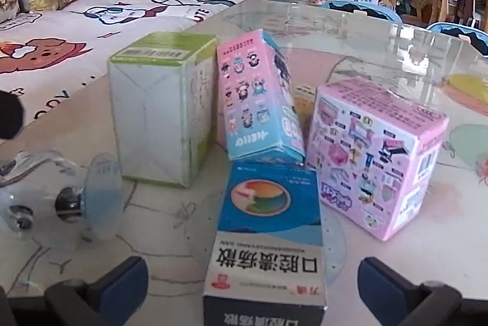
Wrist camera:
For my depth test, please say which of the blue medicine box at column 269, row 244 and the green-and-white carton at column 161, row 107 is the farther object. -> The green-and-white carton is more distant.
60 millimeters wide hole, the pink-and-blue carton at column 256, row 97 pass or not
Return a boolean. -> true
Tell me the distance from the viewpoint to the pink cube box at column 375, row 156. -> Somewhere near 182 millimeters.
